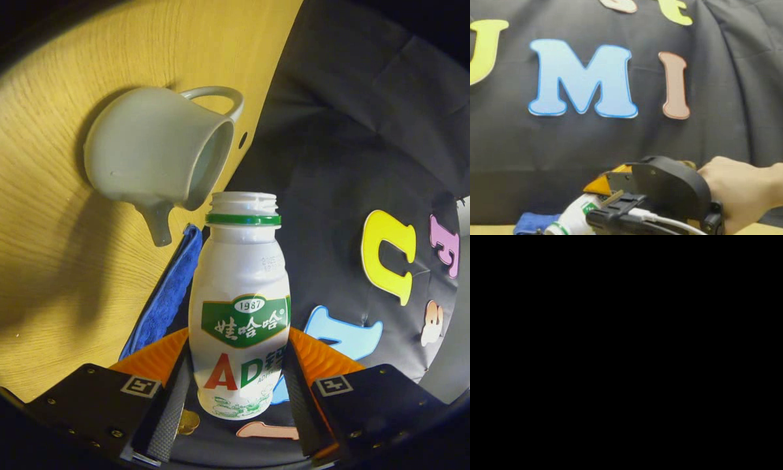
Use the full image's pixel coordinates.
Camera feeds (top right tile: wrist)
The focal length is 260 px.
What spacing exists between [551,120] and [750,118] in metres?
0.83

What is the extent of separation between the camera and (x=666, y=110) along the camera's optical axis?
3.219 feet

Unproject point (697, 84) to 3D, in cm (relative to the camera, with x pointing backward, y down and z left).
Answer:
(-110.6, -17.8, -32.2)

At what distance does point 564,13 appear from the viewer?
0.97m

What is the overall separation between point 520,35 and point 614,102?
44.5 centimetres

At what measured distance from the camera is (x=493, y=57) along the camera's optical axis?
76.3 centimetres

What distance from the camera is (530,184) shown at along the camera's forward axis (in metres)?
0.70

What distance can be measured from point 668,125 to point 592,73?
357 millimetres

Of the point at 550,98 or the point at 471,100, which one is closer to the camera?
the point at 471,100

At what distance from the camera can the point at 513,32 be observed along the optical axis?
2.755ft

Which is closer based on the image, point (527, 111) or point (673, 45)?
point (527, 111)

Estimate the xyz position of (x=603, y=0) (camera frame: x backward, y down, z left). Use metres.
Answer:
(-1.061, -0.624, 0.059)

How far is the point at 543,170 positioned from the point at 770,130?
96.1 cm

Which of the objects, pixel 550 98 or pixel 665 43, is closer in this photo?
pixel 550 98

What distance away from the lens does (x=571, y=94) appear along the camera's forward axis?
82.8 centimetres

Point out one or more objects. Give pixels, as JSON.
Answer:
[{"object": "bottle", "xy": [574, 219]}]

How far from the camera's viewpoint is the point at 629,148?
869 mm

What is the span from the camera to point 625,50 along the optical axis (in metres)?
1.01
